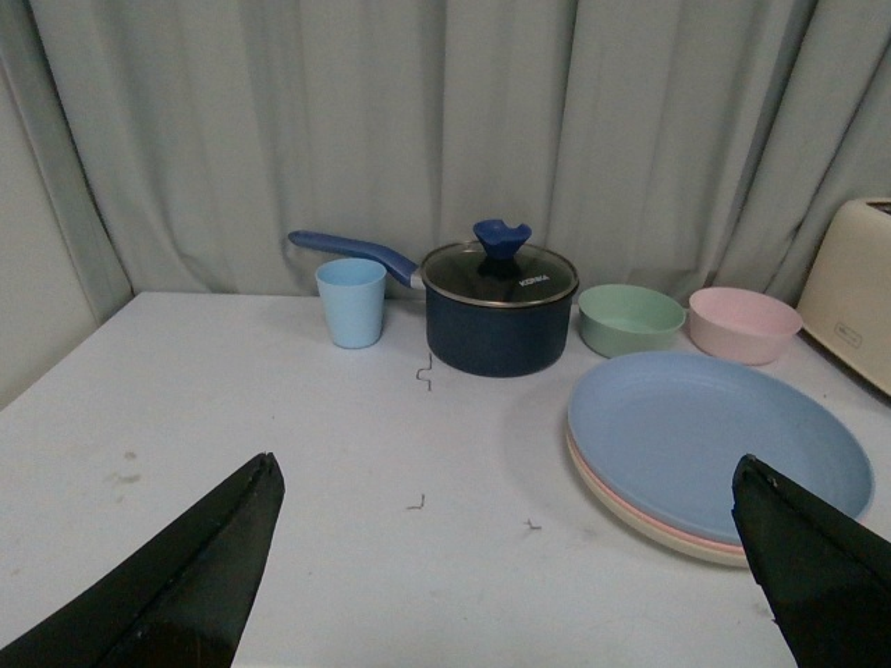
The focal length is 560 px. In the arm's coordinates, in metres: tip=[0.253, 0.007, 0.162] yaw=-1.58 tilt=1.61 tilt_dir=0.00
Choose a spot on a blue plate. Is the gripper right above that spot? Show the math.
Blue plate: pixel (663, 423)
Where the gripper would land: below the image
Gap right in the image ≈ 0.199 m
Gap up in the image ≈ 0.334 m
Image right, in the arm's axes = (cos(yaw), sin(yaw)) = (cos(-1.58), sin(-1.58)) = (-0.009, -1.000)
Image up, in the arm's axes = (-sin(yaw), cos(yaw)) = (1.000, -0.009)
Move = gap right × image right + gap up × image up = 0.199 × (-0.009, -1.000) + 0.334 × (1.000, -0.009) = (0.332, -0.202) m
Target = tip + move = (0.253, 0.007) + (0.332, -0.202) = (0.585, -0.195) m
Distance to move = √(0.332² + (-0.202)²) = 0.389 m
Lined up (within 0.02 m)? 0.389 ≥ 0.02, so no
